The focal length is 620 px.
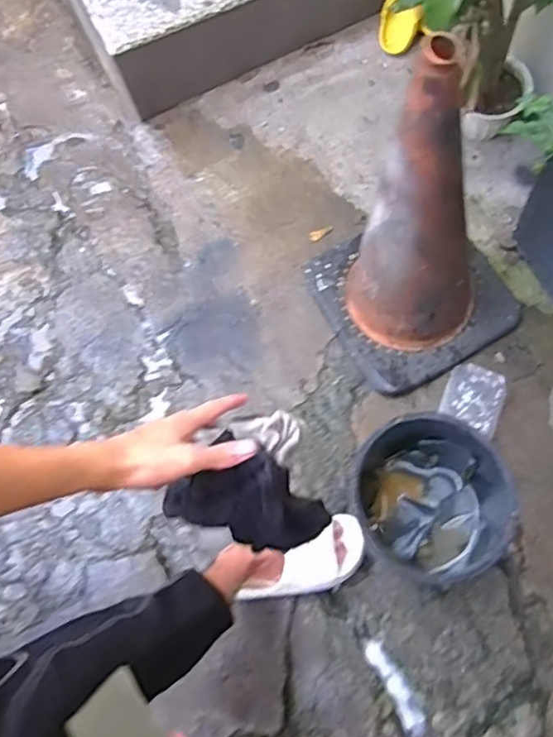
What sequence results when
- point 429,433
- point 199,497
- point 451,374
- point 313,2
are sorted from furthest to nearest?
point 313,2
point 451,374
point 429,433
point 199,497

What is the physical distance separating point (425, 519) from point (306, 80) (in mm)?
1239

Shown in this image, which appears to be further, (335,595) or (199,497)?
(335,595)

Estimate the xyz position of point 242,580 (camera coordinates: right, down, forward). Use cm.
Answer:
(-5.5, 36.5, 113.3)

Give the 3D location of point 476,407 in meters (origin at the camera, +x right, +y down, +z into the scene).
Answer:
(0.416, 0.080, 1.262)

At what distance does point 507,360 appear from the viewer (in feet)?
4.52

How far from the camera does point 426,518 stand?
123.1cm

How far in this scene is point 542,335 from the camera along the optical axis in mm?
1388

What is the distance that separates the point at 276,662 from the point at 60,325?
2.959 ft

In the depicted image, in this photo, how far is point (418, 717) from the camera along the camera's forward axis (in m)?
1.15

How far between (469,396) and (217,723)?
75.1 cm

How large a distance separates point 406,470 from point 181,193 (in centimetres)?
93.4

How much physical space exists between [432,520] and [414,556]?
75 millimetres

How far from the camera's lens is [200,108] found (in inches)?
67.39

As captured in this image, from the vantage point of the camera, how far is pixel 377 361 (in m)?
1.37

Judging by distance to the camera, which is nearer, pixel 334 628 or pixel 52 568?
pixel 334 628

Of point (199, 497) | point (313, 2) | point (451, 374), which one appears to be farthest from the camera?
point (313, 2)

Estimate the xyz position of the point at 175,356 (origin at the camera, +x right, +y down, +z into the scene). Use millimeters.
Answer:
(-232, -33, 1470)

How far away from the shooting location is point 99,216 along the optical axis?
65.56 inches

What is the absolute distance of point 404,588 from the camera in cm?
122.0

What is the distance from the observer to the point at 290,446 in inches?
26.27

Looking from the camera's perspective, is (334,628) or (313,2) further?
(313,2)

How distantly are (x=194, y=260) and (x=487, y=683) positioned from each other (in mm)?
1106
